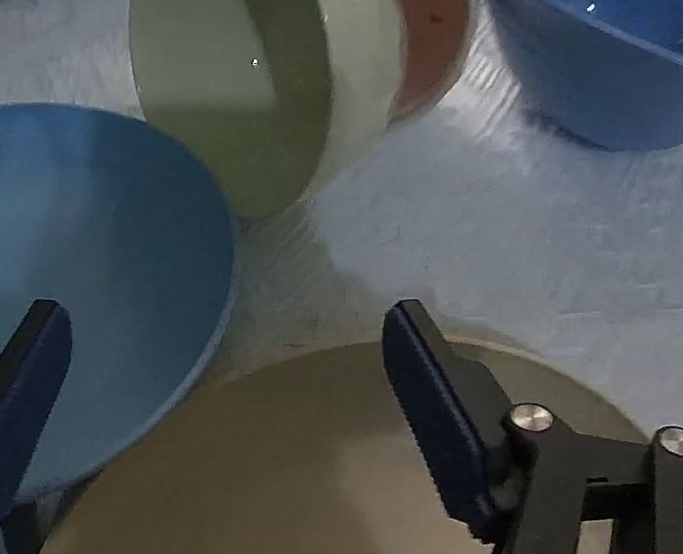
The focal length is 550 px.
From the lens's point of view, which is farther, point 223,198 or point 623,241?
point 623,241

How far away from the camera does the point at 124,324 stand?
0.567 feet

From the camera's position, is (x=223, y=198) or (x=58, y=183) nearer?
(x=223, y=198)

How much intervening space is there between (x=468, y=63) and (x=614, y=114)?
9.5 centimetres

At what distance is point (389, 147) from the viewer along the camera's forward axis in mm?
230

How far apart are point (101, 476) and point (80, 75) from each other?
0.211 metres

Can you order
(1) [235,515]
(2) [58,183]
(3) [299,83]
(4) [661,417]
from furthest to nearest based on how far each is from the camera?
(3) [299,83] > (2) [58,183] > (4) [661,417] > (1) [235,515]

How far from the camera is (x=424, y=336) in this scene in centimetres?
10.5

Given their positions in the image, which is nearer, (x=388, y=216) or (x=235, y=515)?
(x=235, y=515)

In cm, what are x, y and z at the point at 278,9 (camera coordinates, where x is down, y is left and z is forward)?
(-11.0, 2.4, 20.6)

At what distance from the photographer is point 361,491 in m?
0.160

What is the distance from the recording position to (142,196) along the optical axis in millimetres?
188

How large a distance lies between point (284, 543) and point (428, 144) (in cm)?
16.7

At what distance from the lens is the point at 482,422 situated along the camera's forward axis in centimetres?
8.4

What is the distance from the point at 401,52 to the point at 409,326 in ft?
0.332

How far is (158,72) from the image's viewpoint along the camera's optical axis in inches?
8.27

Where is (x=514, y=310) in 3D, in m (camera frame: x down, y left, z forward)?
(0.014, -0.063, 0.193)

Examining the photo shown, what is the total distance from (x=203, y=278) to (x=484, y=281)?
10.1cm

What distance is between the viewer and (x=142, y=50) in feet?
0.668

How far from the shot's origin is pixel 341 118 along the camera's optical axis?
14.7 centimetres

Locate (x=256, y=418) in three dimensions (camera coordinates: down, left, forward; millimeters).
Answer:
(41, 23, 152)

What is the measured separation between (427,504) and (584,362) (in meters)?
0.074

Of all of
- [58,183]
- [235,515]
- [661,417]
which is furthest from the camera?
[58,183]
